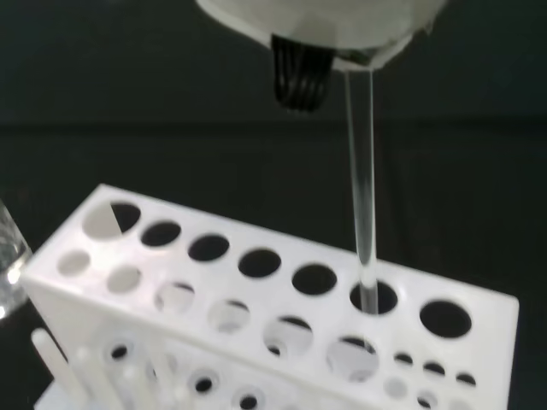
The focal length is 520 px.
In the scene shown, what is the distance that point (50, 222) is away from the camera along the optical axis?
41.2 centimetres

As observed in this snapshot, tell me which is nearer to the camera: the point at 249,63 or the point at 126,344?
the point at 126,344

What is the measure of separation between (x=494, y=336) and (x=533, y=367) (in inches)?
4.32

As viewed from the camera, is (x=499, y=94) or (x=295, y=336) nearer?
(x=295, y=336)

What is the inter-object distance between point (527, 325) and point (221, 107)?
32.7 cm

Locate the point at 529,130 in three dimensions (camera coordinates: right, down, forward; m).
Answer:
(0.219, -0.066, 0.457)

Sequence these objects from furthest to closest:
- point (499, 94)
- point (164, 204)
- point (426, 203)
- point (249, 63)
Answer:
point (249, 63) → point (499, 94) → point (426, 203) → point (164, 204)

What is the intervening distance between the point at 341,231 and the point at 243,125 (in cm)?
15.8

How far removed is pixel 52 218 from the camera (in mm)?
416

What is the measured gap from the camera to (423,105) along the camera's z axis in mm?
491

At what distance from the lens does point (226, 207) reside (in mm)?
412

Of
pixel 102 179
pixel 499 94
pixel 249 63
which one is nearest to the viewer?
pixel 102 179

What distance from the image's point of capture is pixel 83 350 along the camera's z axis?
0.805 feet

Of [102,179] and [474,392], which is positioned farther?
[102,179]

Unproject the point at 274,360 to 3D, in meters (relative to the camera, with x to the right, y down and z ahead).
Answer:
(-0.001, 0.064, 0.217)

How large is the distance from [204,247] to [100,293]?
5.7 centimetres

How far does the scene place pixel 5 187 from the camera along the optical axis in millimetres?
445

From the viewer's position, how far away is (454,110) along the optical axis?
0.48 meters

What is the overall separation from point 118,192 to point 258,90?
0.860 feet

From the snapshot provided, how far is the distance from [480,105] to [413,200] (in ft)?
0.48

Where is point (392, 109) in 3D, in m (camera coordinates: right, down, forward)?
(0.109, -0.090, 0.489)

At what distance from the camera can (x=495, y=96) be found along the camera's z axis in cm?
49.5

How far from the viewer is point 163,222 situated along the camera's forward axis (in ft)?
0.93
